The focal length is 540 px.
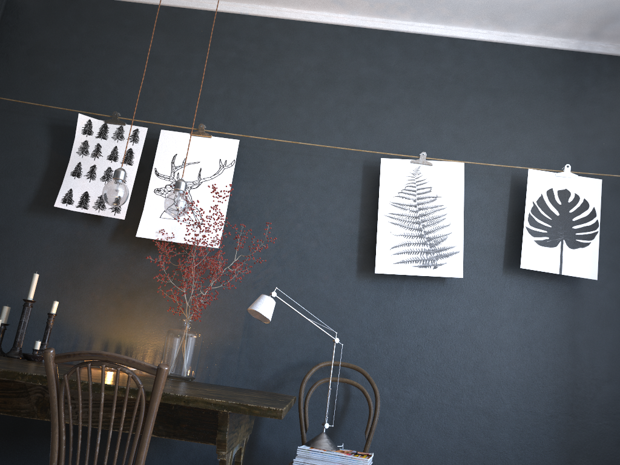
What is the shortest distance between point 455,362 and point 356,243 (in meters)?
0.83

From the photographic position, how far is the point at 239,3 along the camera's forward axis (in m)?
3.34

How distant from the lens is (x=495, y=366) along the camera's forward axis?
2.82 metres

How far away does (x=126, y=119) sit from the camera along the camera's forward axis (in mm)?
3072

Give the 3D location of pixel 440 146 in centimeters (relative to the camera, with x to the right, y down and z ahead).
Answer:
(76, -55, 312)

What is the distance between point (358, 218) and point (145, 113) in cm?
142

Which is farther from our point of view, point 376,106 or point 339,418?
point 376,106

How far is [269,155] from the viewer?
123 inches

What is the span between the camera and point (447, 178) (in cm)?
298

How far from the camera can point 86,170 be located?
3.01 metres

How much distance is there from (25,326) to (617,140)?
3.35 m

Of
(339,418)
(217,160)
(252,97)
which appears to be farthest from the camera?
(252,97)

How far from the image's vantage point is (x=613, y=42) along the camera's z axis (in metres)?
3.22

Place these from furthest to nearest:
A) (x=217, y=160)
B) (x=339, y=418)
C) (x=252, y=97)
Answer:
(x=252, y=97) → (x=217, y=160) → (x=339, y=418)

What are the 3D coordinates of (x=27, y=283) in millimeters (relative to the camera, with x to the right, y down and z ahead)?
(-1554, 231, 2954)

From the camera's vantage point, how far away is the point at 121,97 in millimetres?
3224

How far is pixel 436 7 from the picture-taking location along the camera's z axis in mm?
3140

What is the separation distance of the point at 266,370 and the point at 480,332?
3.79 ft

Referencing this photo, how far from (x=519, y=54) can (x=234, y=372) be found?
2518 millimetres

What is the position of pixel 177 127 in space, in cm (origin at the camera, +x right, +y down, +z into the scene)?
(-78, -67, 317)

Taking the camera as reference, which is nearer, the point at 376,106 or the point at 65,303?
the point at 65,303

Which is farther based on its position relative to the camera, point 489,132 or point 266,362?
point 489,132

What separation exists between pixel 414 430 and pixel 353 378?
0.40 meters
